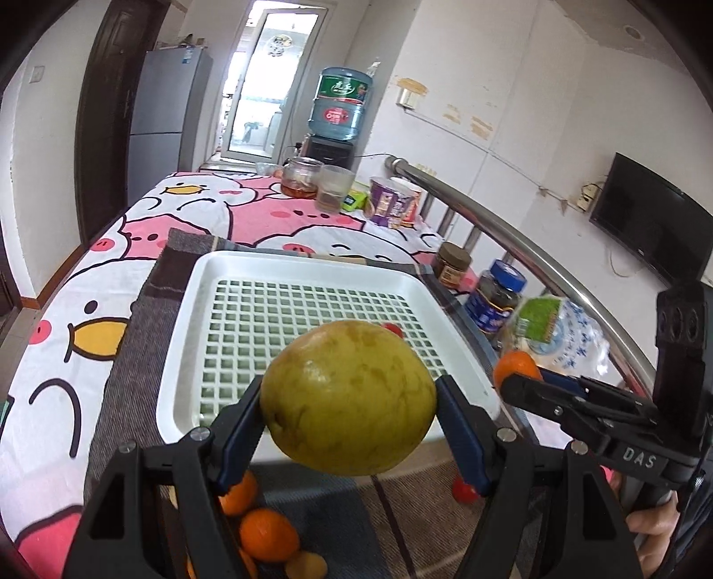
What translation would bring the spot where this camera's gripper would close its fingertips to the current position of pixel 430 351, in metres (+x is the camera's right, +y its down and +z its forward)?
(0.097, 0.021, 0.200)

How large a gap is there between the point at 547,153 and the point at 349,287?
1.79m

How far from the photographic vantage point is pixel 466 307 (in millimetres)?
410

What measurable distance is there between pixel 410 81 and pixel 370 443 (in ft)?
4.49

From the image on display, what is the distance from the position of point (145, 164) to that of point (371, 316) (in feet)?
7.90

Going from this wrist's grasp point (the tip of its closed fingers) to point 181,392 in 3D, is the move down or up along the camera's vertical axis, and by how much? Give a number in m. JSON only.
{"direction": "down", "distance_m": 0.032}

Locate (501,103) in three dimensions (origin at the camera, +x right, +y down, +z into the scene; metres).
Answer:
(0.798, -1.089, 0.999)

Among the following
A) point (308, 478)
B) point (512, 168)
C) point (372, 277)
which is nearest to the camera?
point (308, 478)

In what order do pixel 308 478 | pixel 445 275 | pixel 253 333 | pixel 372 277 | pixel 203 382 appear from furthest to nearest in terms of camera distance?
pixel 445 275
pixel 372 277
pixel 253 333
pixel 203 382
pixel 308 478

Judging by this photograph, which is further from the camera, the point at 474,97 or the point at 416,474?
the point at 474,97

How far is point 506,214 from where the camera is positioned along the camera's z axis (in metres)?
1.49

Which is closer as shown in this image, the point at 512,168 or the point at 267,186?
the point at 267,186

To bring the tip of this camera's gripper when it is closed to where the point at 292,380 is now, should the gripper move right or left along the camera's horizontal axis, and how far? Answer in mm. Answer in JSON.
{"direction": "left", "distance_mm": 20}

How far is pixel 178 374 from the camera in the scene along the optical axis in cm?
17.8

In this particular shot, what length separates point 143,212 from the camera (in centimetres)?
41.8

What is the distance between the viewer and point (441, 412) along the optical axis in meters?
0.10

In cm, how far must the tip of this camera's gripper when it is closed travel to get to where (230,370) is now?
14.6

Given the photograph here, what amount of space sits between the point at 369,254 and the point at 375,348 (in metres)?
0.45

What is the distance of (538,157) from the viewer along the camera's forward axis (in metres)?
1.24

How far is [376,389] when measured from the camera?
0.09 metres

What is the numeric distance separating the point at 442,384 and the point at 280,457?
0.393 ft

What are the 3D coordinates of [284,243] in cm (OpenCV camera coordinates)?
(-12.1, -11.2, 46.7)

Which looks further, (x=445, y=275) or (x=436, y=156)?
(x=436, y=156)

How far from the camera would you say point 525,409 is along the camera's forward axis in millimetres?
126

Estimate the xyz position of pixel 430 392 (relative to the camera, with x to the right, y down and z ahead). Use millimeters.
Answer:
(30, 33, 100)

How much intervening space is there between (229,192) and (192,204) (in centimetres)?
12.5

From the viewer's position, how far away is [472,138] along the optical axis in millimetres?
1135
